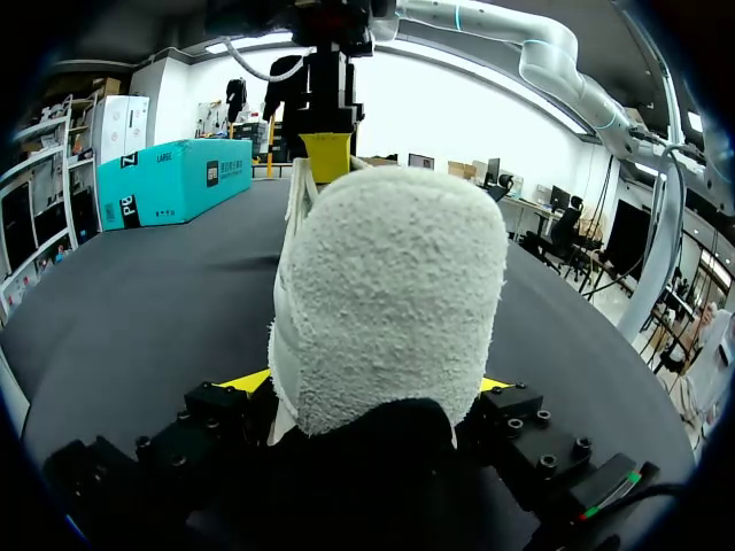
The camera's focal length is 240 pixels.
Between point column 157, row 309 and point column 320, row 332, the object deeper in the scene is point column 157, row 309.
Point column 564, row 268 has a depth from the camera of 2896 millimetres.
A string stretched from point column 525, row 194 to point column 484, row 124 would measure 1398 millimetres.
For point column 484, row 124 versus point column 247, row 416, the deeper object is point column 484, row 124.
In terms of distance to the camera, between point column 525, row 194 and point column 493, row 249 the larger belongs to point column 525, row 194.
